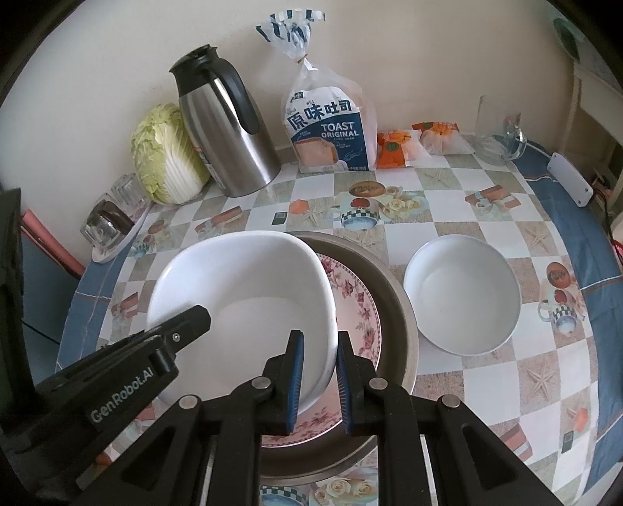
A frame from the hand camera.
Operator: Say the depth of pixel column 237, row 410. Report lengths in cm.
Robot: 6.1 cm
Operator: Depth of pixel column 379, row 169 from the viewer? Report lengths in cm.
Robot: 35.0 cm
Operator: From the camera, how far is pixel column 241, row 197? Report lengths in cm.
Robot: 39.6 cm
Operator: How far does the camera sit from pixel column 266, row 246? Report lengths in cm.
Robot: 14.8 cm
